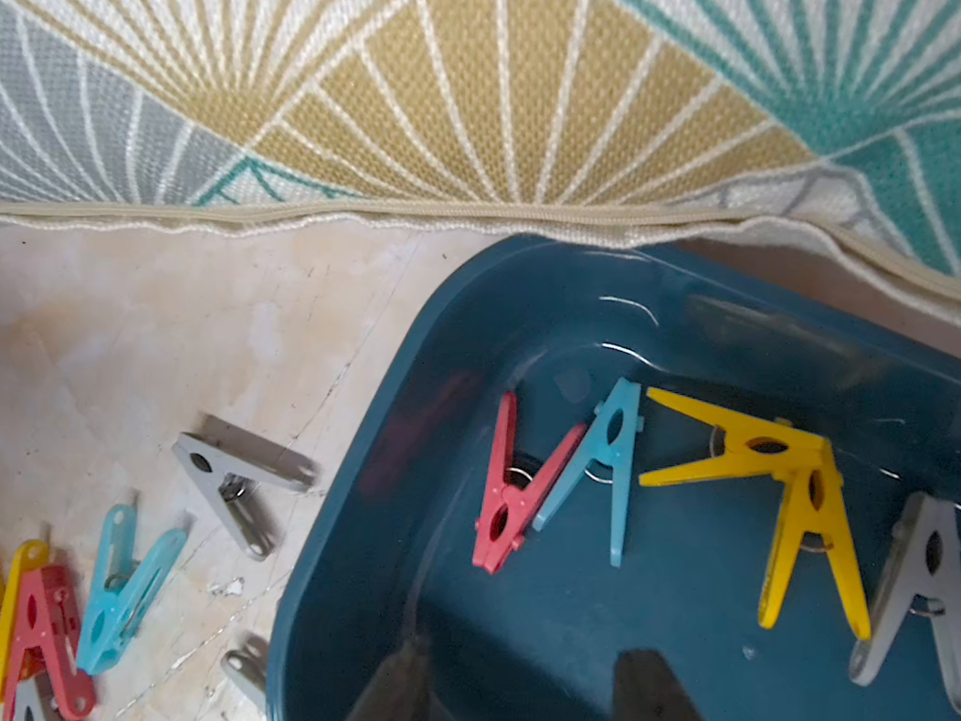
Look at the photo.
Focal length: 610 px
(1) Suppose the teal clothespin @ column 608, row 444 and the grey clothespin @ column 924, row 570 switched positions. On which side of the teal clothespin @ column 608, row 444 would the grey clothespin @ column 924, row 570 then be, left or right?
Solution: left
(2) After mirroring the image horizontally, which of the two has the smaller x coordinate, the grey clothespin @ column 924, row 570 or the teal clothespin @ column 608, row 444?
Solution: the grey clothespin
